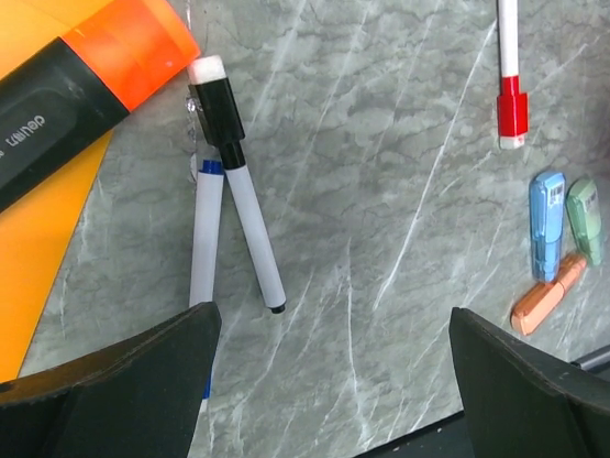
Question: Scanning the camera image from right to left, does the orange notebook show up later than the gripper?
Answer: yes

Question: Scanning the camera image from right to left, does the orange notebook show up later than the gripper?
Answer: yes

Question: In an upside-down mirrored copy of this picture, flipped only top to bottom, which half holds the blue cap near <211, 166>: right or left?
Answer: left

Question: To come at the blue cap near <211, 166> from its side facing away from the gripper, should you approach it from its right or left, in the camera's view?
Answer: left

